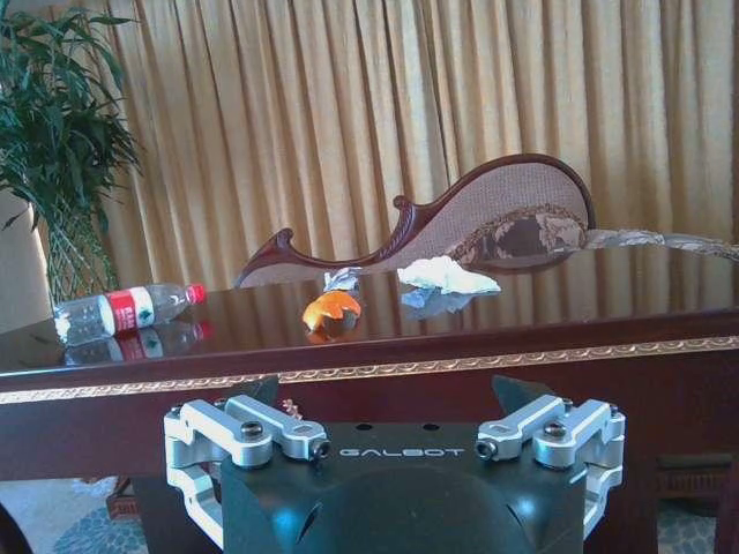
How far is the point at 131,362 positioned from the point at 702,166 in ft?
9.346

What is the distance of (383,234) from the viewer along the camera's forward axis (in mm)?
2607

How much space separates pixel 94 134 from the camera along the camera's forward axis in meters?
2.054

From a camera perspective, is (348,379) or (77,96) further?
(77,96)

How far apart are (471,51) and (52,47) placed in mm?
2069

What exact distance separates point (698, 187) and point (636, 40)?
0.833 metres

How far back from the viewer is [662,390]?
0.442 m

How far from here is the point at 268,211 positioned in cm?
271.0

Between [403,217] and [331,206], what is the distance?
0.683 metres

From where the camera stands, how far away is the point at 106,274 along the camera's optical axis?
2.242 meters

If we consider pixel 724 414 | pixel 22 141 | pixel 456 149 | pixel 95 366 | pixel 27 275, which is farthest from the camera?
pixel 27 275

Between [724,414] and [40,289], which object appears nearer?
[724,414]

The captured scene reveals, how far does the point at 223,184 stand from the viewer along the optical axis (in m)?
2.698

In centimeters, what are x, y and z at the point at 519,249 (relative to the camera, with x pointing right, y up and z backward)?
(58.1, 11.0, -168.7)

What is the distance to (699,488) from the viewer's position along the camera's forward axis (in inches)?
46.22

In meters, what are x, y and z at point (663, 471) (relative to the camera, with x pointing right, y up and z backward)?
(0.801, -0.515, -1.193)

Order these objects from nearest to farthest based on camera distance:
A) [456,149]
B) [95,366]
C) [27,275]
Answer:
[95,366] < [456,149] < [27,275]

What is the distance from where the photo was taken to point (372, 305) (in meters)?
0.613

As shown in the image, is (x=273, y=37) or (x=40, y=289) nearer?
(x=273, y=37)

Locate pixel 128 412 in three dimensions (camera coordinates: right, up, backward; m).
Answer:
(-0.280, -0.159, -0.534)

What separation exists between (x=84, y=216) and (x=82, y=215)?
0.015 meters

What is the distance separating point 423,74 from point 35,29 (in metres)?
1.847

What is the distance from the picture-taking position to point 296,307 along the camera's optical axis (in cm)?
67.2
